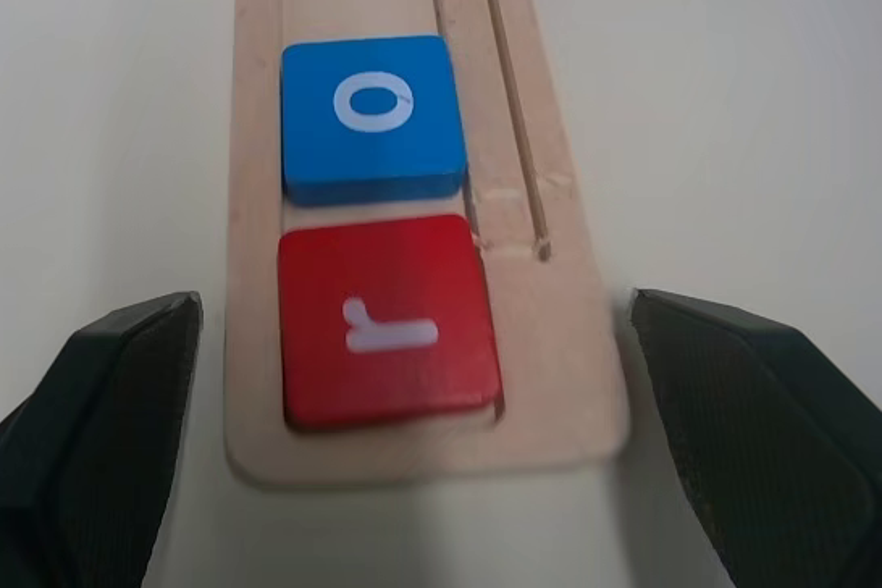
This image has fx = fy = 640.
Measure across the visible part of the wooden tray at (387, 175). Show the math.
Real span ~ 6.0 cm
Edge pixels: (231, 175), (574, 175)
Span in pixels = 574 - 231 = 343 px
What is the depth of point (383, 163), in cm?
10.3
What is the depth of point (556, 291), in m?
0.101
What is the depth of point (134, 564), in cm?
7.4
